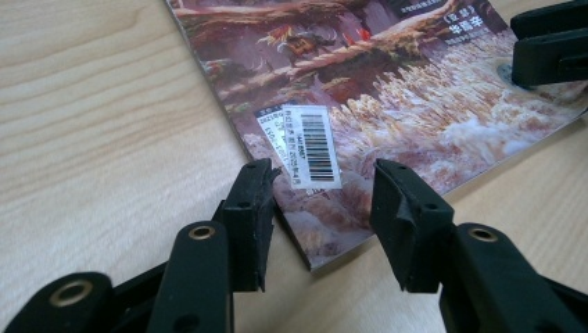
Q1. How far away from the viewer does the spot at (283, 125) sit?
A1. 10.8 centimeters

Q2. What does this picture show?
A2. A black gripper's open fingers are positioned around the corner of a magazine with a colourful illustrated cover, lying on a light wooden surface.

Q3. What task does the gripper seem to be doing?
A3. Reaching to grasp a magazine

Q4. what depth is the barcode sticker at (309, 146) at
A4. 10.4 centimeters

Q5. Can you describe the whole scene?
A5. A magazine or thin book with a painted-looking cover in purples, pinks and browns lies on a pale wood-grain surface, with white barcode labels stuck near one corner. Black gripper fingers reach in from the bottom of the view on either side of that corner. Another black object is partly visible at the upper right, over the edge of the cover.

